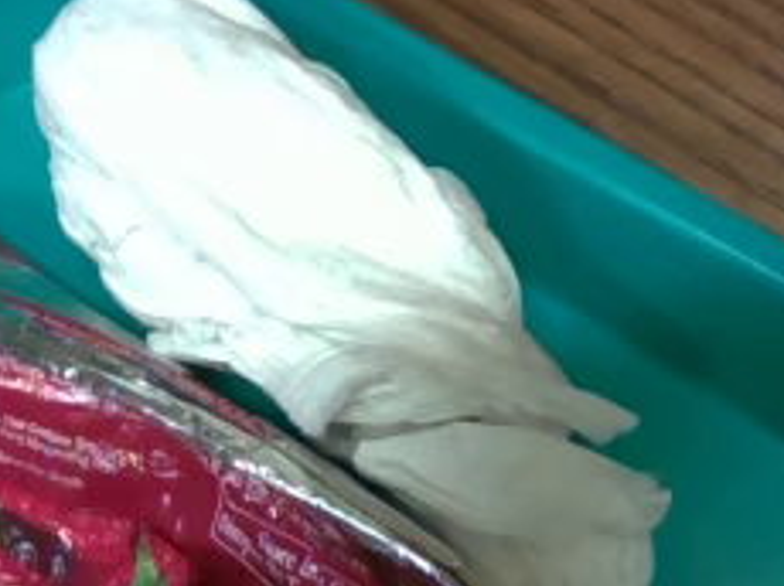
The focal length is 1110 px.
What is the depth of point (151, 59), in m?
0.117
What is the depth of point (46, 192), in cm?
14.9
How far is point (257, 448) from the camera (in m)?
0.122
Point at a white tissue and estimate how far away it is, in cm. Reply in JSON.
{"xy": [301, 257], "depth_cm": 11.6}
